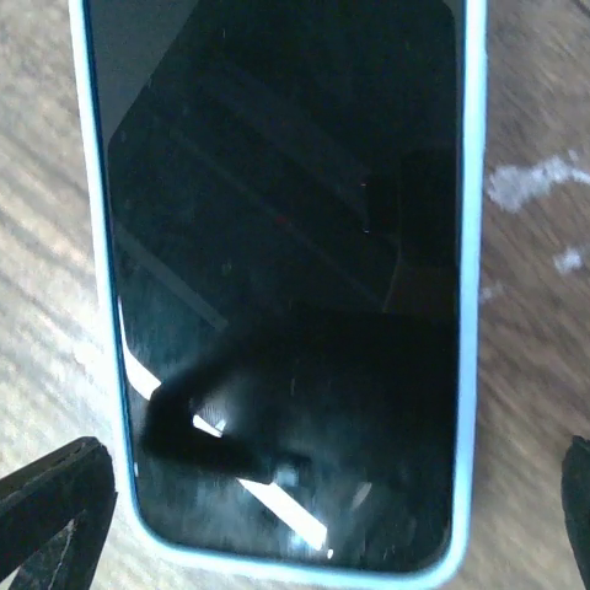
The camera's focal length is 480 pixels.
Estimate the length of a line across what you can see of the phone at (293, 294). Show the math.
Real size ≈ 7.5 cm
Edge pixels: (100, 294), (477, 294)
Size in the image = 477 − 100 = 377 px
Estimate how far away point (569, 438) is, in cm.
9.8
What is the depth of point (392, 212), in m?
0.085
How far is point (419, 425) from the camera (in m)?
0.090
